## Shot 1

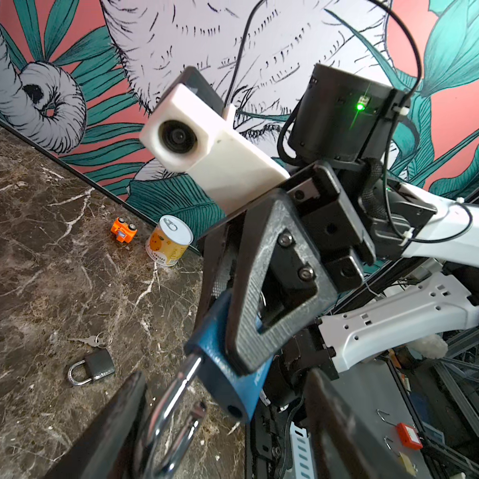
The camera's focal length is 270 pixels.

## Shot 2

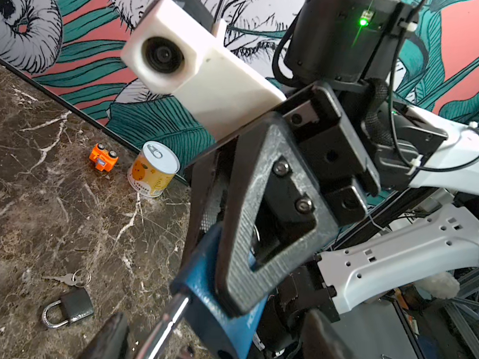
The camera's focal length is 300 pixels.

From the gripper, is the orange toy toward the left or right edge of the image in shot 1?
left
